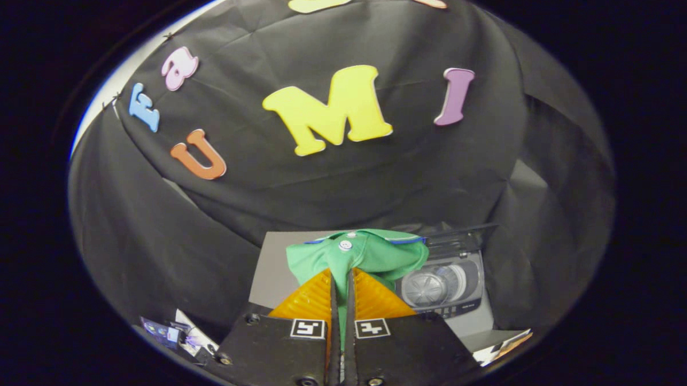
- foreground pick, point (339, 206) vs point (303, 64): point (303, 64)
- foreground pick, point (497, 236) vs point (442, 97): point (442, 97)
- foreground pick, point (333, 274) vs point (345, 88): point (333, 274)
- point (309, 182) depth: 32.7 inches
